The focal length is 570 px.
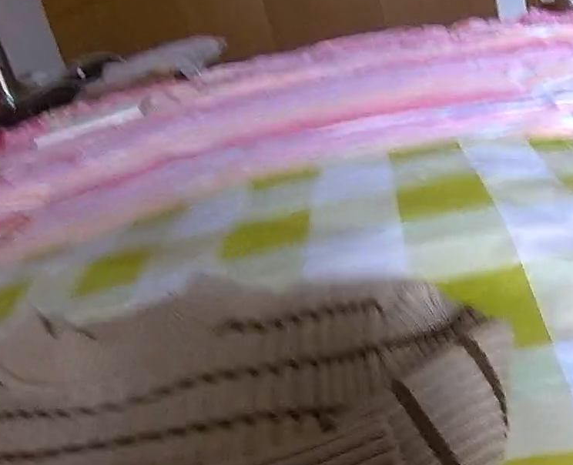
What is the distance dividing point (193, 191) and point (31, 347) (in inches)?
9.15

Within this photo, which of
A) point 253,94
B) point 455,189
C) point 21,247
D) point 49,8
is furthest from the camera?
point 49,8

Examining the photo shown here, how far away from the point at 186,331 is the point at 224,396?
0.057m

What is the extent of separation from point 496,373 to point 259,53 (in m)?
2.087

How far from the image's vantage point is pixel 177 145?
67.9 centimetres

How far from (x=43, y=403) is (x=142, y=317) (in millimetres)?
68

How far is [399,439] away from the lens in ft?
0.532

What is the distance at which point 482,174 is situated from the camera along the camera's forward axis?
14.21 inches

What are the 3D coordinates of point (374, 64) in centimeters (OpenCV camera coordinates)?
(12.2, -24.7, 80.4)

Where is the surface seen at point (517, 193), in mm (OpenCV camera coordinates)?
(136, -28, 325)

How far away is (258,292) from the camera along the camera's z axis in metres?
0.281

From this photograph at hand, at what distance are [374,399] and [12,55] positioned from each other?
2.093 m

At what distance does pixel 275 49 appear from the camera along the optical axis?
211.1 cm

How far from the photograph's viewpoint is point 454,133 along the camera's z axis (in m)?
0.460

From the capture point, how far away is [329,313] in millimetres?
245

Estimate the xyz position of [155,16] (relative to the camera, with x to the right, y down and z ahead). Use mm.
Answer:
(-497, -848, 2076)

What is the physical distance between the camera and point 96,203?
583mm

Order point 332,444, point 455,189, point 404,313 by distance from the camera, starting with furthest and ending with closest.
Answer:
point 455,189 > point 404,313 > point 332,444

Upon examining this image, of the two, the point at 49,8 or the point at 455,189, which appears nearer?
the point at 455,189

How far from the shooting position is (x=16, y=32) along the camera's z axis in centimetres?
189.5

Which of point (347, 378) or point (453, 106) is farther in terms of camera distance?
point (453, 106)

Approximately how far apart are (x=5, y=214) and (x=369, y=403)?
663 millimetres

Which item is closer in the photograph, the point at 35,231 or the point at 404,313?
the point at 404,313
